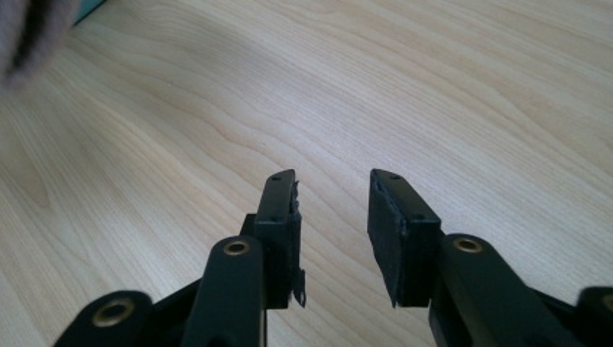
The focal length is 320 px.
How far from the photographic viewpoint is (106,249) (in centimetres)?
18.1

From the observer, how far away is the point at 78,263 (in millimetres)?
179

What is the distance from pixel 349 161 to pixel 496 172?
0.080 m

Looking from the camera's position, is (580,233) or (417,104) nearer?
(580,233)

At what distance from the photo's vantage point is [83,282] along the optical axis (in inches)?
6.87

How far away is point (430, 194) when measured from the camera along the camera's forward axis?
0.559 ft

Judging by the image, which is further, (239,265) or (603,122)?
(603,122)

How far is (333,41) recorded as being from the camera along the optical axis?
0.741 feet

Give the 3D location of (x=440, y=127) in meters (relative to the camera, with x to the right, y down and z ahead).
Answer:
(0.080, -0.027, 0.186)

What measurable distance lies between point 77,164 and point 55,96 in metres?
0.072

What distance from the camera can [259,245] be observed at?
0.070m

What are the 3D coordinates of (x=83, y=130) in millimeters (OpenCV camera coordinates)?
(-158, -30, 221)

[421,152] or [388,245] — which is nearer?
[388,245]

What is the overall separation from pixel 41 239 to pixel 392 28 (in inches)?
10.53

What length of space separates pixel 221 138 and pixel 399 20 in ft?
0.498

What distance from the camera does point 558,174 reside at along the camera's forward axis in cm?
16.6

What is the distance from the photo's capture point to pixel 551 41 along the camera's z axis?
0.201 m
